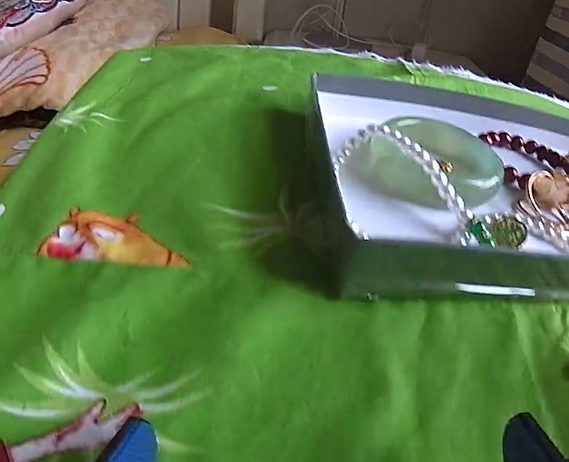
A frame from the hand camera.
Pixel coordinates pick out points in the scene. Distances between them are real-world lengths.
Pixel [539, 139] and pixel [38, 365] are three hundred fifty-three millimetres apart.
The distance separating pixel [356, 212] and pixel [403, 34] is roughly nine hundred sixty-nine millimetres.
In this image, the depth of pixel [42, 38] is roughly six hundred seventy-four millimetres.
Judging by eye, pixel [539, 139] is two hundred ninety-nine millimetres from the camera.
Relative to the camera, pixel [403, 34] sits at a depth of one thousand three millimetres.
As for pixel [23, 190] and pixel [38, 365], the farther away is pixel [23, 190].
